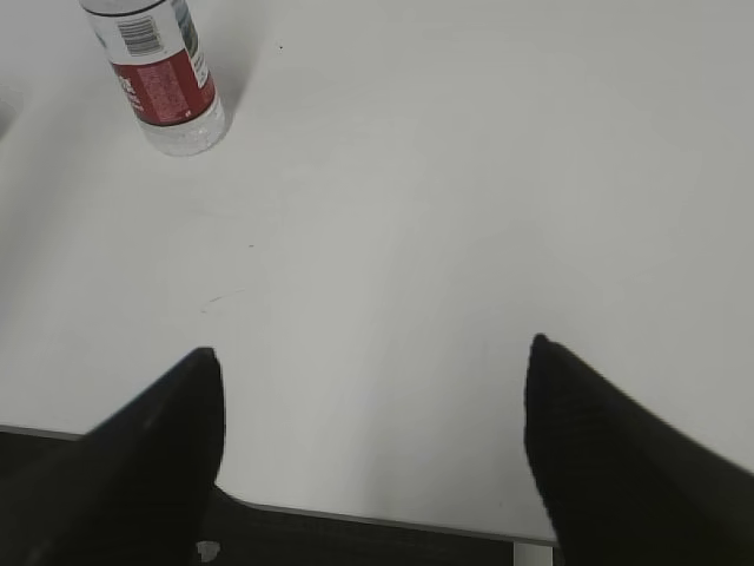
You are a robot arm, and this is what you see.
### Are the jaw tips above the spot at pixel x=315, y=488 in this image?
Yes.

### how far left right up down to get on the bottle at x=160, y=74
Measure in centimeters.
The gripper is lined up with the bottle at x=160, y=74 once it moves 13.6cm left and 2.6cm up.

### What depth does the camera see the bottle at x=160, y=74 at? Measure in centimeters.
The bottle at x=160, y=74 appears at a camera distance of 38.7cm.

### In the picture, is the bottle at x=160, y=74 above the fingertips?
Yes.

